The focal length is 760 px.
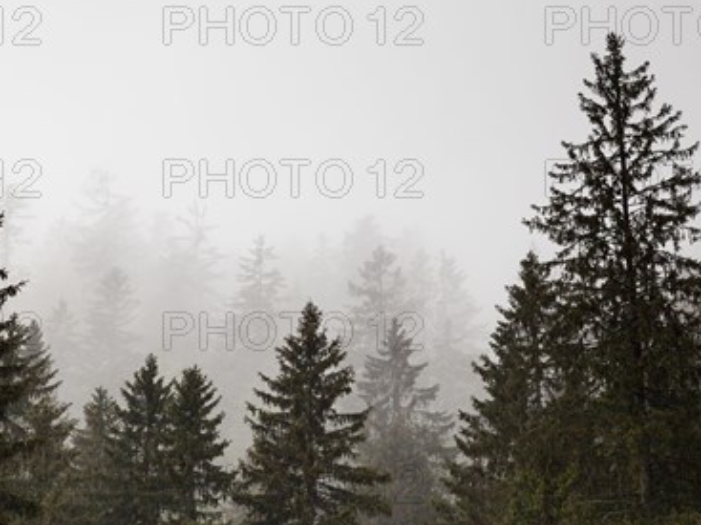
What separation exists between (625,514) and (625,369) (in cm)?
277

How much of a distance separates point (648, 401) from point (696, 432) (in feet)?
3.70

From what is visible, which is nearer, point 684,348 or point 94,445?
point 684,348

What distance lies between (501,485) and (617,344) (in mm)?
8629

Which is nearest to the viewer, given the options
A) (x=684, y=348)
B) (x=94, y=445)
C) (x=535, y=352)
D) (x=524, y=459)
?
(x=684, y=348)

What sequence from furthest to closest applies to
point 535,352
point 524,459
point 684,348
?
1. point 535,352
2. point 524,459
3. point 684,348

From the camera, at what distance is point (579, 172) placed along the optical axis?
1578 centimetres

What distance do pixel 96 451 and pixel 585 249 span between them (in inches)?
870

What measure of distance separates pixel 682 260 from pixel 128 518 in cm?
1812

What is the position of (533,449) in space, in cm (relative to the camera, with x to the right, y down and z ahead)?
(386, 393, 1613)

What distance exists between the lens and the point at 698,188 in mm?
15020

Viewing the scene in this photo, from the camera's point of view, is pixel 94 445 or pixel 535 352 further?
pixel 94 445

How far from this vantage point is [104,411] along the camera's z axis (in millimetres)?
30855

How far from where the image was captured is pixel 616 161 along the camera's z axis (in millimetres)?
15649

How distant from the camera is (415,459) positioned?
137ft

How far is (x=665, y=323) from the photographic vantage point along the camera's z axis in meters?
14.8

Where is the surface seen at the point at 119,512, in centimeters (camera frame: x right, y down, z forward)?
(-724, 783, 2410)

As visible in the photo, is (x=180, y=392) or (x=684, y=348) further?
(x=180, y=392)

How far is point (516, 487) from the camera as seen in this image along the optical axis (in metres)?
18.8

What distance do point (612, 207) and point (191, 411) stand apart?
14.4 metres

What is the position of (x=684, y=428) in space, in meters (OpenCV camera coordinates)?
(6.29, 3.12, 14.42)

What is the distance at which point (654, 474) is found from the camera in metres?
15.3

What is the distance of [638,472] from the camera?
15.0 m
